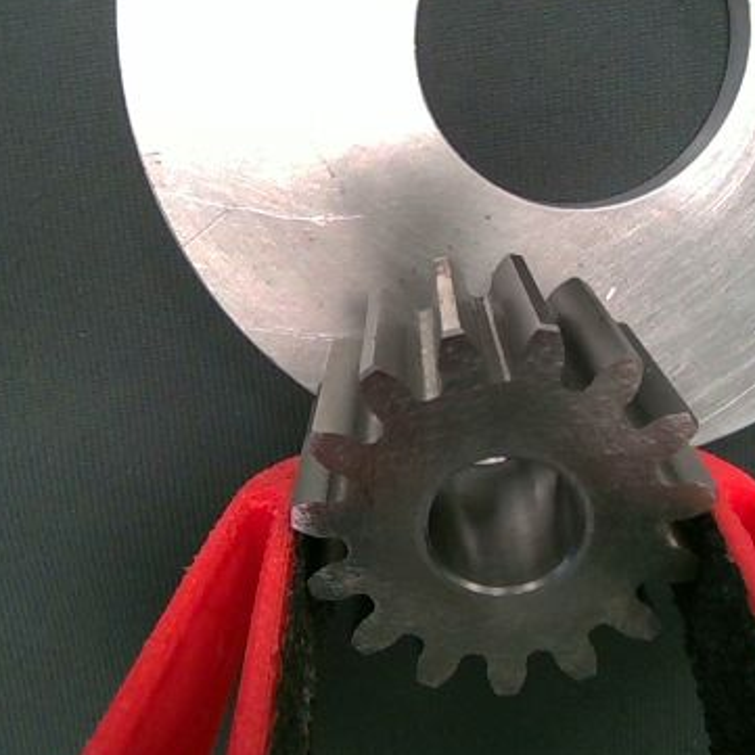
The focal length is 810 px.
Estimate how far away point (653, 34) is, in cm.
12.6
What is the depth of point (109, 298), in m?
0.129
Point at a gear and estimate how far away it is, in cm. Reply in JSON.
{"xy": [421, 456], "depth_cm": 7.5}
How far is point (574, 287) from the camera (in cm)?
9.3
